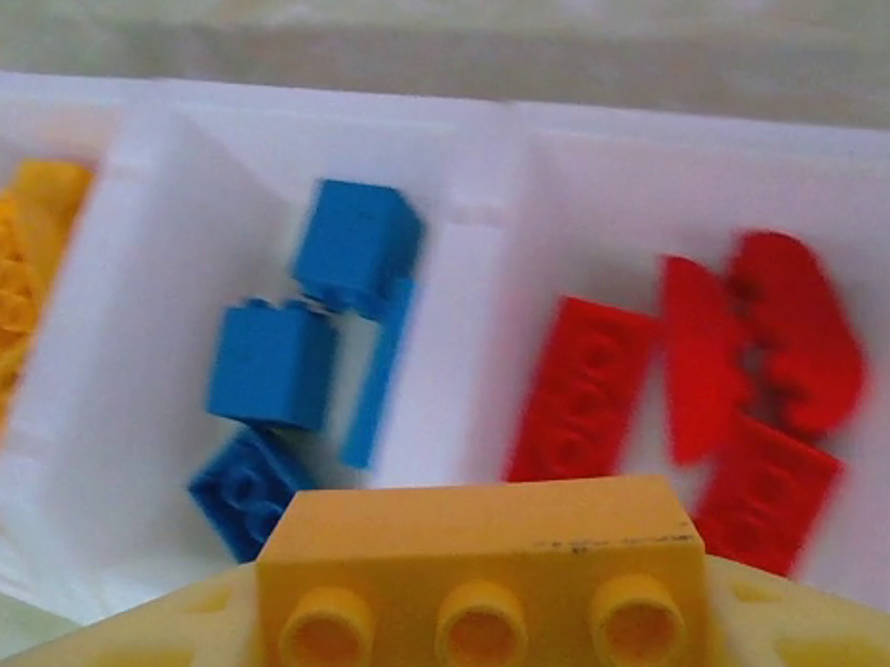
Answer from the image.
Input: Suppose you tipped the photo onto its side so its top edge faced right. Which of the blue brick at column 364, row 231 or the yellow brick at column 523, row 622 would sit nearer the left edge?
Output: The yellow brick.
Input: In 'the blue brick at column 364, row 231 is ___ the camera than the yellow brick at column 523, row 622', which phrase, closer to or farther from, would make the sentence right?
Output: Farther from.
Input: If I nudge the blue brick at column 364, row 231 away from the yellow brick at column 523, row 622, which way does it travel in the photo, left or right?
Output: Left.
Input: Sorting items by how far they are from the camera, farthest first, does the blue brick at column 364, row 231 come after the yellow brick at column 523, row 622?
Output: No.
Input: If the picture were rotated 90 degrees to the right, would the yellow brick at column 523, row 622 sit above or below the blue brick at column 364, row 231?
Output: Below.
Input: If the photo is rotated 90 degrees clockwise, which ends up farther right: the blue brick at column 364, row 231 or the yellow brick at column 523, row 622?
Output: The blue brick.
